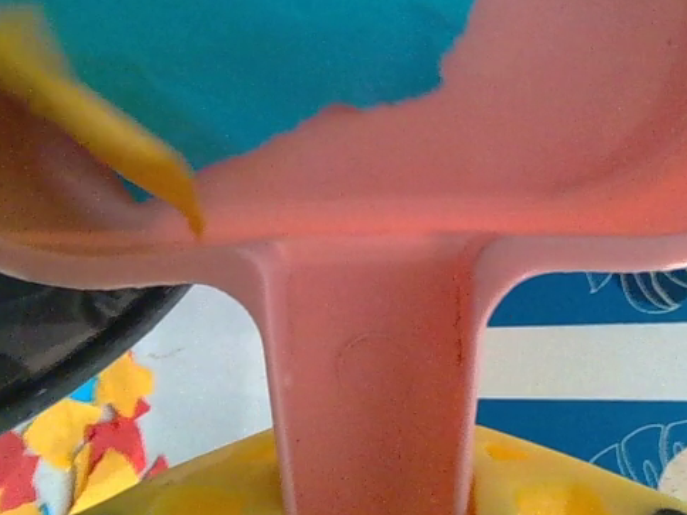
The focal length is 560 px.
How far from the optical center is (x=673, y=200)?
3.02 inches

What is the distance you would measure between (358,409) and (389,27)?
6.1 centimetres

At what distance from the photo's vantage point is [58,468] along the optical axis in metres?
0.388

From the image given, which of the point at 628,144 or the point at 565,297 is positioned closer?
the point at 628,144

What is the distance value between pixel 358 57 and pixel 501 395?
0.830m

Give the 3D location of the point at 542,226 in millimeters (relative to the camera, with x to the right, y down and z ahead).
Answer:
(29, -5, 80)

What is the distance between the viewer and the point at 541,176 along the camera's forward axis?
0.303 feet

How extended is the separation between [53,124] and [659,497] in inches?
4.16

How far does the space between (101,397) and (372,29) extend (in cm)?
40.8

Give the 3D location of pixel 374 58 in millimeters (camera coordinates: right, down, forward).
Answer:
(5, -33, 91)

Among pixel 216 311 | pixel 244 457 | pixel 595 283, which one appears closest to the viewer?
pixel 244 457

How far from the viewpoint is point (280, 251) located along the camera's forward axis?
0.207 feet

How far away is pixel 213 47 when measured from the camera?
0.092m

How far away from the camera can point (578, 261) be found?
0.061m

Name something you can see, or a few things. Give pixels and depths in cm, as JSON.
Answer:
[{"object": "pink dustpan", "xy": [601, 91], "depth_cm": 9.0}]

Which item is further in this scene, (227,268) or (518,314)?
(518,314)

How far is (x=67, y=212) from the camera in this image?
0.282 feet

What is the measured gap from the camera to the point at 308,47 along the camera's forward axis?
0.091 metres
